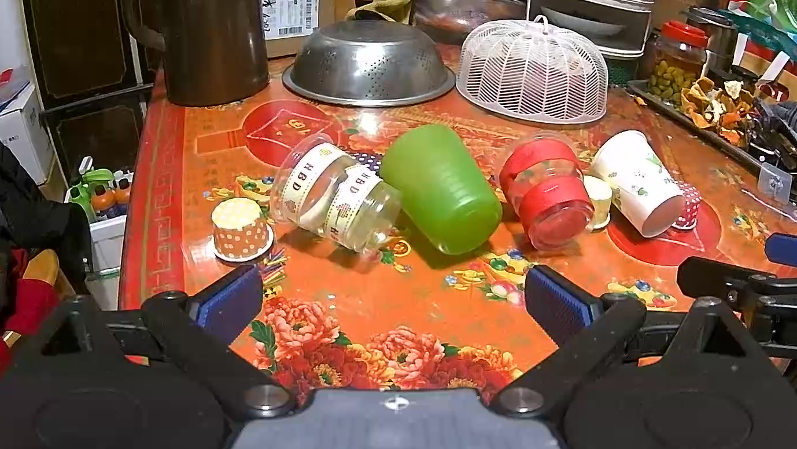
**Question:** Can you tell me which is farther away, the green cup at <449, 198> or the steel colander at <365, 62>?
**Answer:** the steel colander

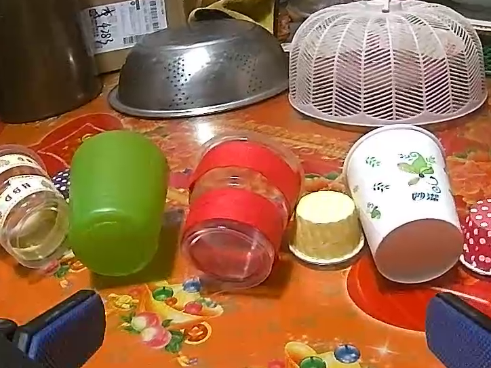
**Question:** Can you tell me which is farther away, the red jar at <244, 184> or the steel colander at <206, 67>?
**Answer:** the steel colander

